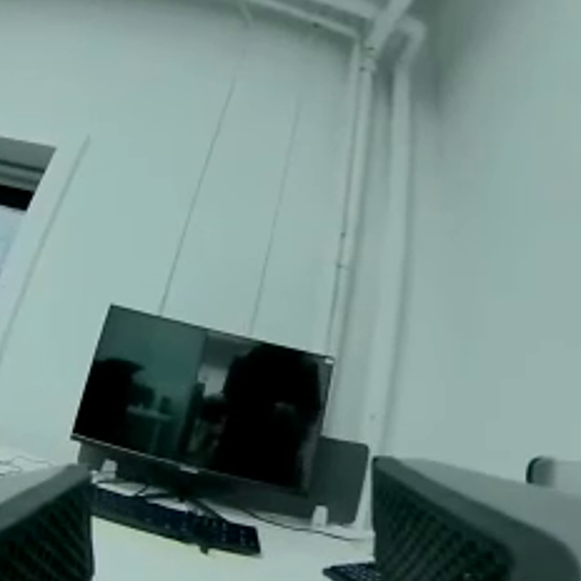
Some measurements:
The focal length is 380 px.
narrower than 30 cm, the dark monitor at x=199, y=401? No.
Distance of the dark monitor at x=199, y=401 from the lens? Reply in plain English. Estimated at 91.9 cm.
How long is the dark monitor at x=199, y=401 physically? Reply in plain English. close to 59.4 cm
